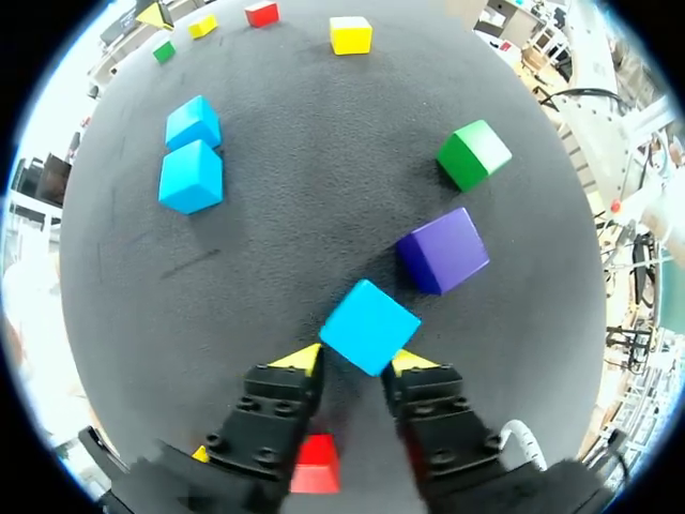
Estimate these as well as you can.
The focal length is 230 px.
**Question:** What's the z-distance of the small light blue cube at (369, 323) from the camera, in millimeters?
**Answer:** 88 mm

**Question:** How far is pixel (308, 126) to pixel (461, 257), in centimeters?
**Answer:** 11.8 cm

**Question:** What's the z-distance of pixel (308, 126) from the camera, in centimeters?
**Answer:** 12.4 cm

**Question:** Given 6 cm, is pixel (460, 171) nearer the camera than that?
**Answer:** no

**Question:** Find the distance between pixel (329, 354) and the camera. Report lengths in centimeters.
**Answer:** 11.3 cm

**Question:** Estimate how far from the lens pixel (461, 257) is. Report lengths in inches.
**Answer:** 3.6 in

